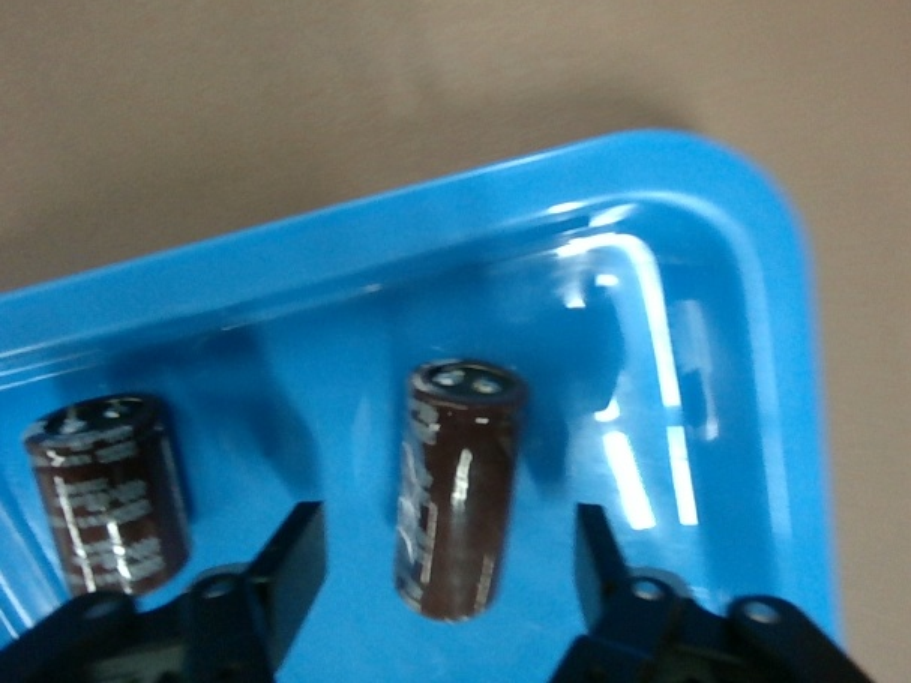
Operator: sideways move needed to align with the tray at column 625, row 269? Reply in plain English.
Robot: Lining my fingers up with the tray takes a sideways move of 4.6 centimetres to the right.
Operator: The dark brown cylindrical electrolytic capacitor at column 101, row 461 within 6.8 centimetres of the fingers' ends?
Robot: no
Operator: How much up-down offset separates the tray from the TCP's approach line in the tool frame? Reply in plain English.
Robot: Aligning the fingers with the tray, as seen in the wrist camera, takes a vertical move of 7.9 centimetres up.
